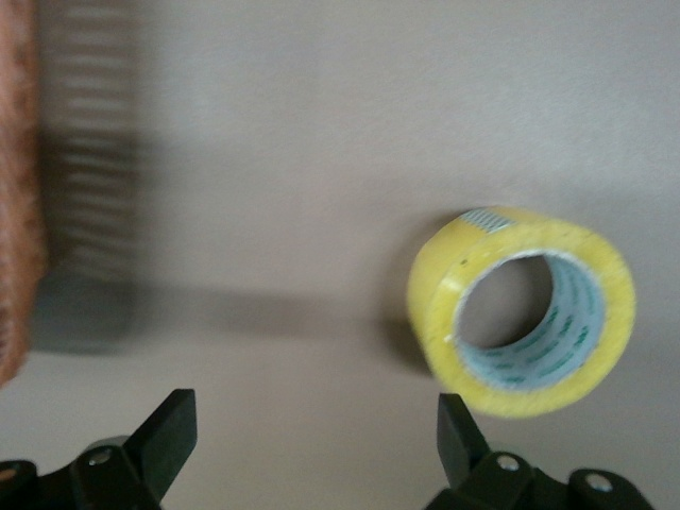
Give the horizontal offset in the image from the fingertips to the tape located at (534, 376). Measured sideways from the fingers, the position of the tape located at (534, 376) is 119 mm right.
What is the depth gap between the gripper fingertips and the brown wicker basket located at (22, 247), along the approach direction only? Depth-wise, along the approach, the brown wicker basket located at (22, 247) lies in front of the fingers by 18 mm.
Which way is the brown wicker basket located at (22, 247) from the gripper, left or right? Compared with the jaws, the brown wicker basket located at (22, 247) is off to the left.
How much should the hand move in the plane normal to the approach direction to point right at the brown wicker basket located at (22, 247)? The sideways and vertical offset from the gripper's axis to the brown wicker basket located at (22, 247) is 128 mm left and 66 mm up.
